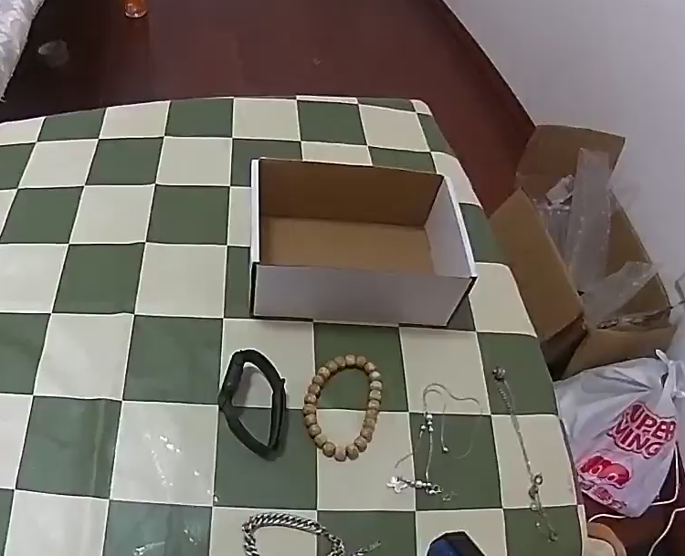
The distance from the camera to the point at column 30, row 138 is 56.5 cm.
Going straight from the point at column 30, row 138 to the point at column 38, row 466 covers 40.0 cm.
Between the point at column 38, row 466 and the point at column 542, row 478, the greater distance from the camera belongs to the point at column 542, row 478.
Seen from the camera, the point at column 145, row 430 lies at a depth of 38.7 cm.
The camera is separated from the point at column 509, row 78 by 150.7 cm.
